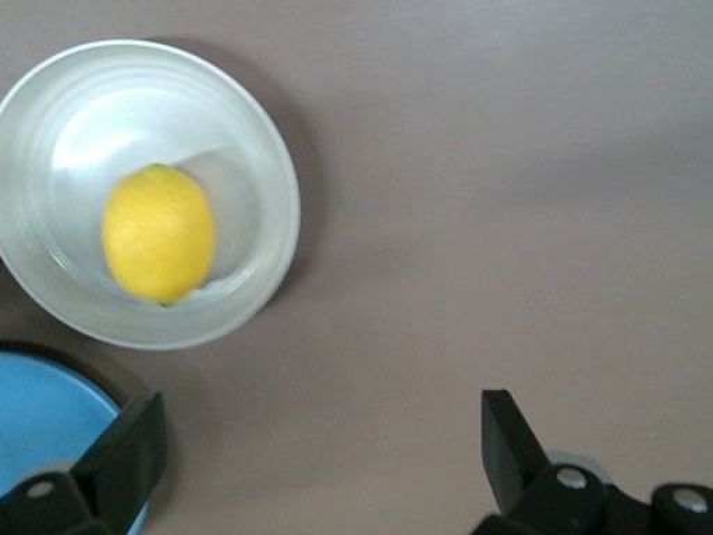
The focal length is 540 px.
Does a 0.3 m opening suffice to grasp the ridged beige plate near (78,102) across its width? Yes
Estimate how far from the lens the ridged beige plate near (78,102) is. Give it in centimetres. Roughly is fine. Approx. 32 cm
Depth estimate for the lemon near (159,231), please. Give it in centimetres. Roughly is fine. Approx. 29 cm
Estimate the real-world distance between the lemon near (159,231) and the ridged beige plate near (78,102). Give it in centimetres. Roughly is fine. Approx. 10 cm
